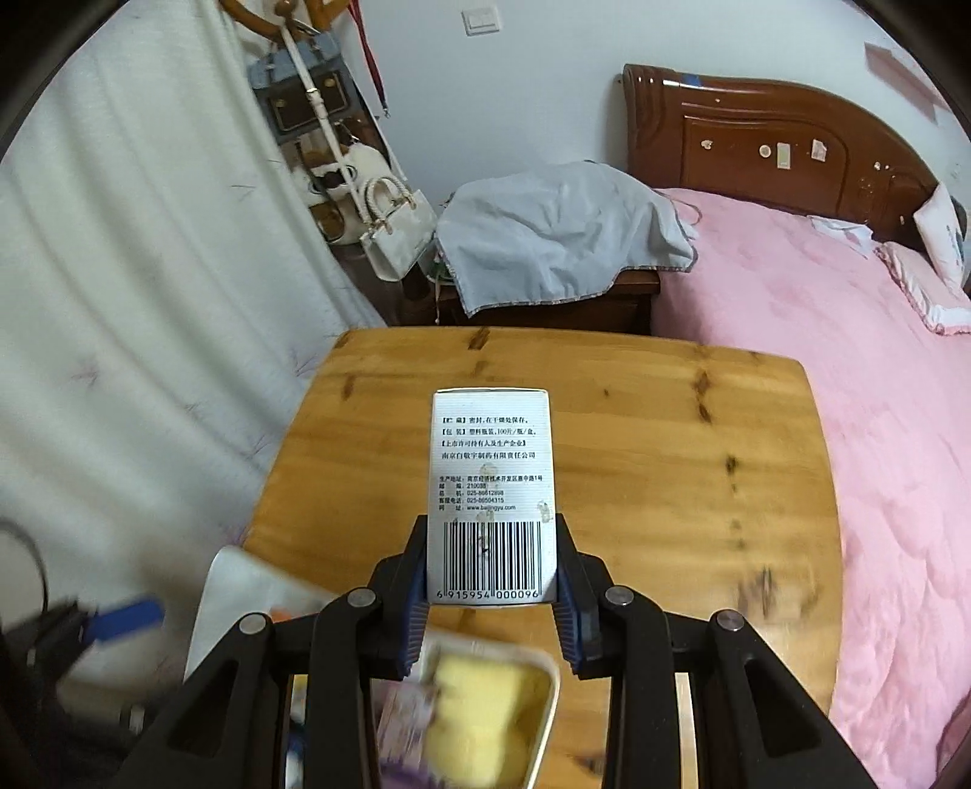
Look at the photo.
Of the white barcode box at pixel (490, 470) and the grey cloth at pixel (551, 233), the narrower object in reality is the white barcode box.
the white barcode box at pixel (490, 470) is the destination; in depth from the camera, the grey cloth at pixel (551, 233) goes closer
The white barcode box at pixel (490, 470) is the target; the vertical direction the grey cloth at pixel (551, 233) needs to travel in the image is down.
